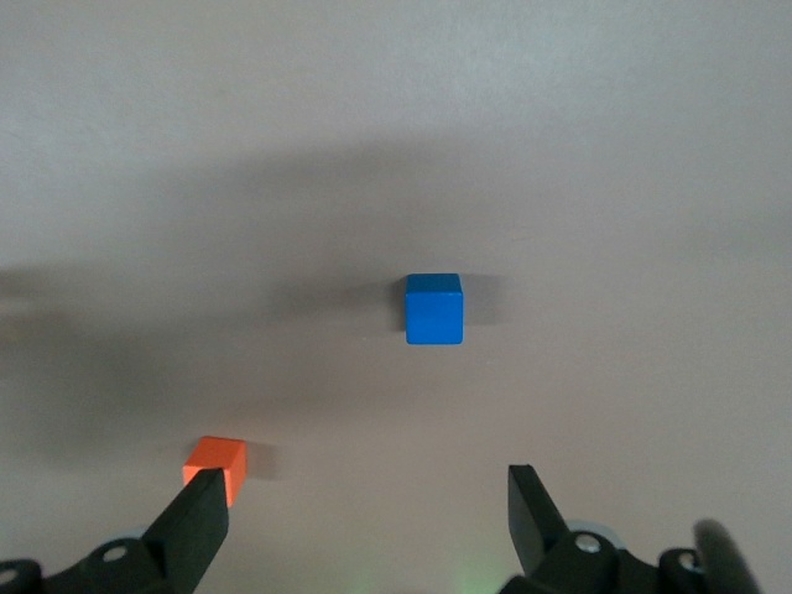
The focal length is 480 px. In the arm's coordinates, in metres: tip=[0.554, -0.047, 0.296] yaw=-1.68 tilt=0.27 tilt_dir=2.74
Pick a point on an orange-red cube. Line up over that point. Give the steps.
Orange-red cube: at (215, 452)
Going straight down, the gripper lands at: (408, 246)
Error right in the image ~ -0.207 m
Error up in the image ~ -0.222 m
Image right, in the arm's axes = (cos(yaw), sin(yaw)) = (cos(-1.68), sin(-1.68)) = (-0.109, -0.994)
Image up, in the arm's axes = (-sin(yaw), cos(yaw)) = (0.994, -0.109)
Move = error right * image right + error up * image up = -0.207 * (-0.109, -0.994) + (-0.222) * (0.994, -0.109) = (-0.198, 0.230) m
Target = tip + move = (0.554, -0.047) + (-0.198, 0.230) = (0.356, 0.183) m
Distance to move = sqrt((-0.198)**2 + 0.230**2) = 0.303 m
Lined up to begin with (within 0.02 m)? 0.303 >= 0.02, so no
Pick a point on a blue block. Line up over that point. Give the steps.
Blue block: at (433, 297)
Going straight down, the gripper lands at: (408, 246)
Error right in the image ~ 0.024 m
Error up in the image ~ -0.032 m
Image right, in the arm's axes = (cos(yaw), sin(yaw)) = (cos(-1.68), sin(-1.68)) = (-0.109, -0.994)
Image up, in the arm's axes = (-sin(yaw), cos(yaw)) = (0.994, -0.109)
Move = error right * image right + error up * image up = 0.024 * (-0.109, -0.994) + (-0.032) * (0.994, -0.109) = (-0.034, -0.020) m
Target = tip + move = (0.554, -0.047) + (-0.034, -0.020) = (0.520, -0.067) m
Distance to move = sqrt((-0.034)**2 + (-0.020)**2) = 0.039 m
Lined up to begin with (within 0.02 m)? 0.039 >= 0.02, so no
